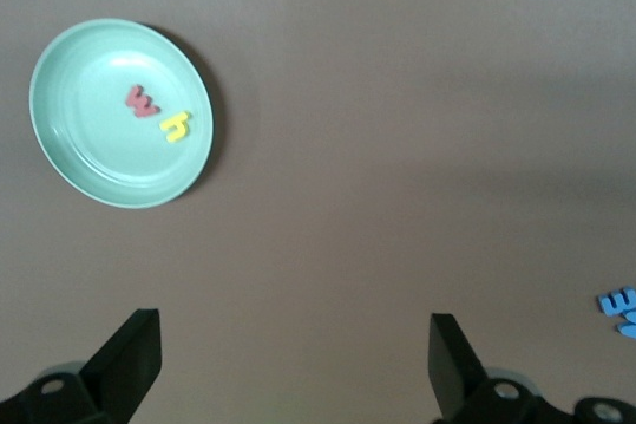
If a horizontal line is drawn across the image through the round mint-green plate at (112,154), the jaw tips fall below it.
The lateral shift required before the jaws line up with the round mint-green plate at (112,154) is 22.8 cm to the left.
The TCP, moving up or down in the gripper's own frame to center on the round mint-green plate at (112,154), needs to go 4.1 cm up.
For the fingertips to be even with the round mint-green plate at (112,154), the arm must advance 35.2 cm.
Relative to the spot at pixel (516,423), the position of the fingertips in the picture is higher.
